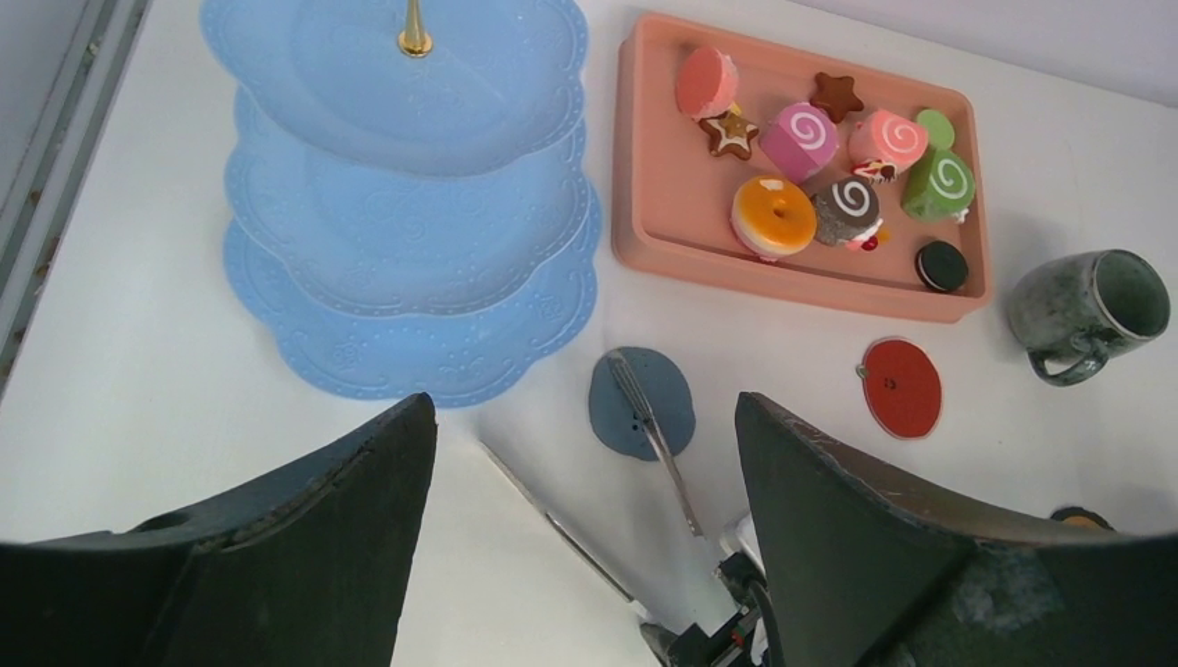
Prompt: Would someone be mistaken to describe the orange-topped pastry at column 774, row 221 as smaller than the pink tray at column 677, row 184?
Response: No.

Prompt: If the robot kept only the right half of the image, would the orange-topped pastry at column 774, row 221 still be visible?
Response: Yes.

